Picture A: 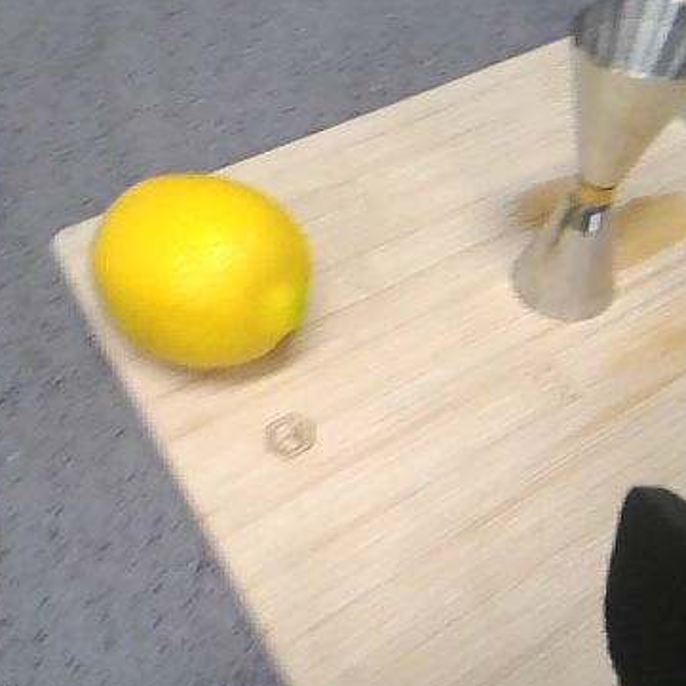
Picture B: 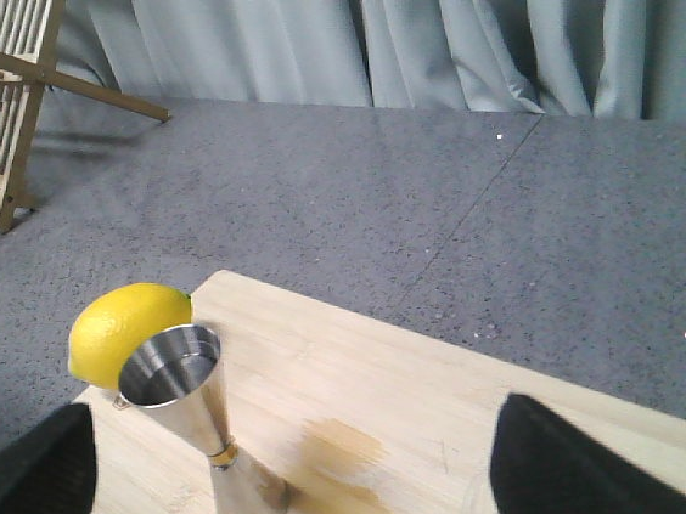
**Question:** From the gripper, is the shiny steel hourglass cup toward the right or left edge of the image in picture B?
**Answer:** Left

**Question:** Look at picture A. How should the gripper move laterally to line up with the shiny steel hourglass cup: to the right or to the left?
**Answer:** Right

